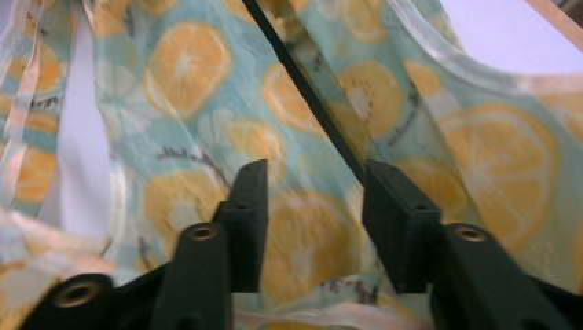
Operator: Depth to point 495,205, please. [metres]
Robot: 0.111 metres.
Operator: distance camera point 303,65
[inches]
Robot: 8.3 inches.
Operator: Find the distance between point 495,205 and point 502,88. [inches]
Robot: 1.8 inches.
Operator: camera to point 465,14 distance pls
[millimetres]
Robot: 290 millimetres.
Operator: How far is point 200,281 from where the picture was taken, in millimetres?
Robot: 55 millimetres.
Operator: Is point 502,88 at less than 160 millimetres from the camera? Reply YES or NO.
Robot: YES.
